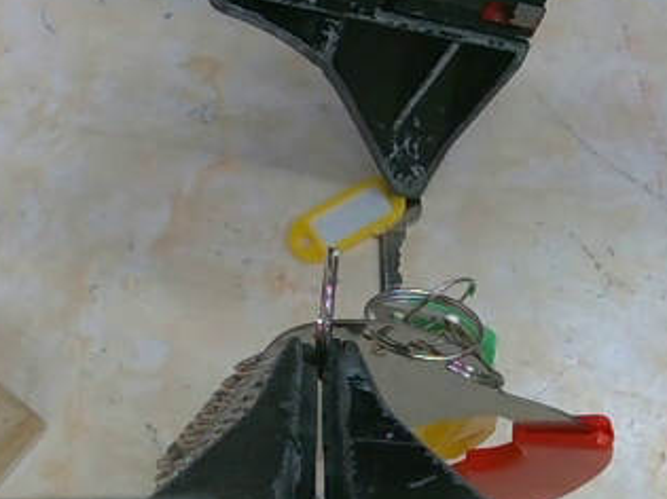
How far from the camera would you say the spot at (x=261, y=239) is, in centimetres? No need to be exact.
32 centimetres
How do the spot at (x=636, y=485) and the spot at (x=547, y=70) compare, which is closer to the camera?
the spot at (x=636, y=485)
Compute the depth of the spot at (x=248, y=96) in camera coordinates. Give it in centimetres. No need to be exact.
35 centimetres
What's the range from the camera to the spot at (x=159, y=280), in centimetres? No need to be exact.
32 centimetres
